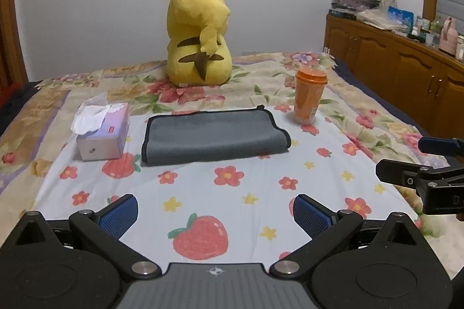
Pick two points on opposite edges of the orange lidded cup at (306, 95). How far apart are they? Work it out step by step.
Real size: about 6.8 cm
Edge pixels: (294, 91), (320, 100)
Apparent size = sqrt((320 - 294)^2 + (100 - 91)^2) = 28 px
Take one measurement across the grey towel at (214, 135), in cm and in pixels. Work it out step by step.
Real size: about 30.9 cm
Edge pixels: (143, 142), (282, 129)
Apparent size = sqrt((282 - 143)^2 + (142 - 129)^2) = 140 px
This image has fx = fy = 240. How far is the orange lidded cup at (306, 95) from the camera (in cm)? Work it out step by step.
Depth = focal length * real size / apparent size = 240 * 6.8 / 28 = 58.3 cm
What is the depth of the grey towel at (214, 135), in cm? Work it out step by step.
Depth = focal length * real size / apparent size = 240 * 30.9 / 140 = 53.0 cm
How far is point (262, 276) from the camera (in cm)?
5.6
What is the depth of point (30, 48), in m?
1.41
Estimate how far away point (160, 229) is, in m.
0.34
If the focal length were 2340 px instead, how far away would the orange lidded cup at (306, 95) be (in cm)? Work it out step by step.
Depth = focal length * real size / apparent size = 2340 * 6.8 / 28 = 568.3 cm
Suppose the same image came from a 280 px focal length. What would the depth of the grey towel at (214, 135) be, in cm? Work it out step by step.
Depth = focal length * real size / apparent size = 280 * 30.9 / 140 = 61.8 cm
